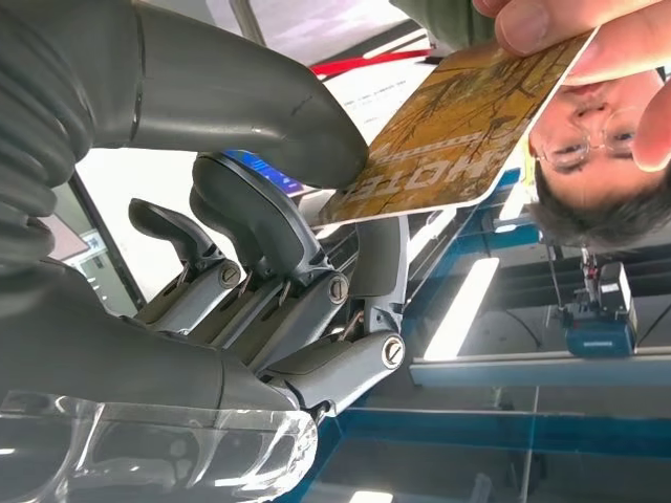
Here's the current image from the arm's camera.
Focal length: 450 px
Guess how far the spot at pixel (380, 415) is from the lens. 2.27 m
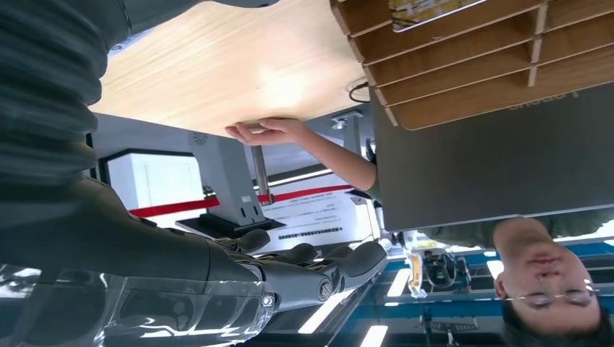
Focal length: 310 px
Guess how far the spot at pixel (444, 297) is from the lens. 3.80 m
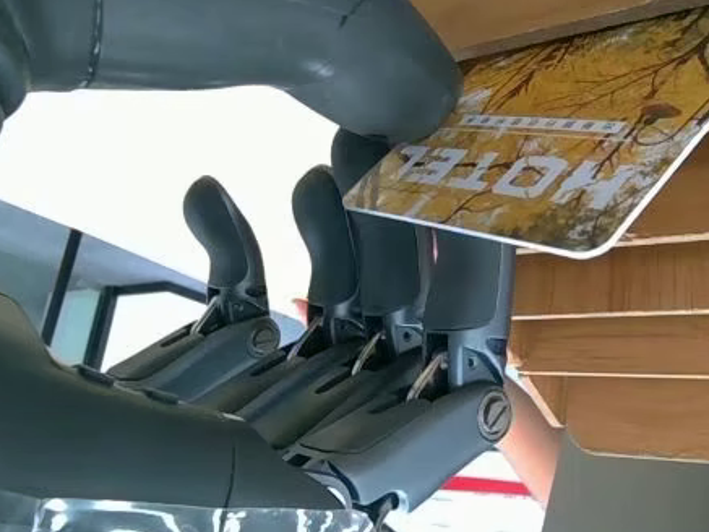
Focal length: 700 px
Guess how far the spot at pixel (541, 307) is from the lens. 0.18 m
